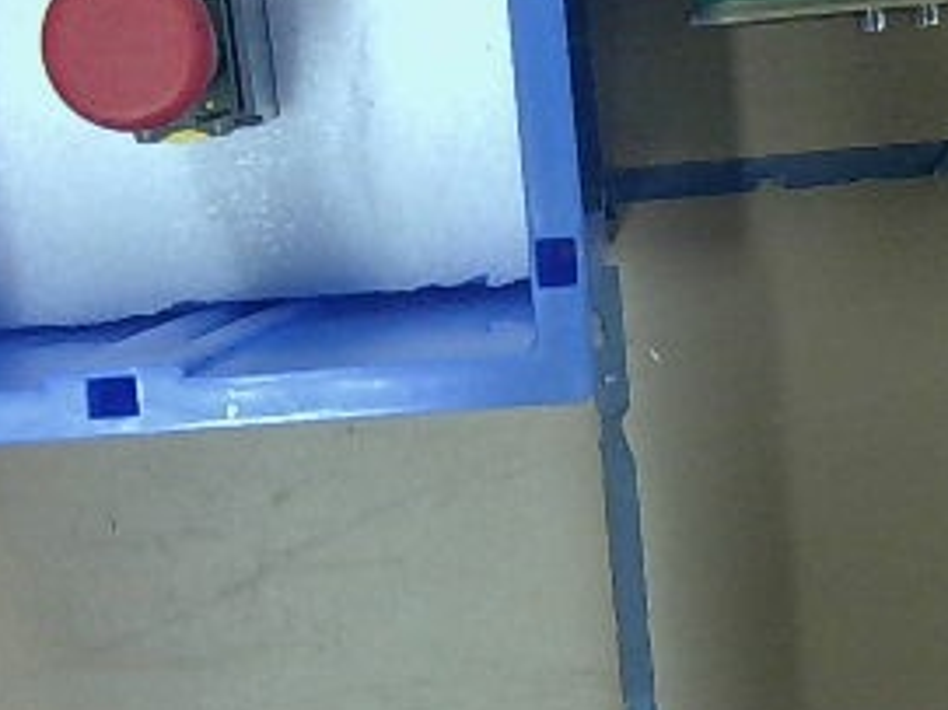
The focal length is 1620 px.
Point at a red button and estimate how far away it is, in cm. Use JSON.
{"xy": [131, 50], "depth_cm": 36.2}
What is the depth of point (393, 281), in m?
0.449
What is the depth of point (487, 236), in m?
0.446
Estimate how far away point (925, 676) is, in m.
0.494
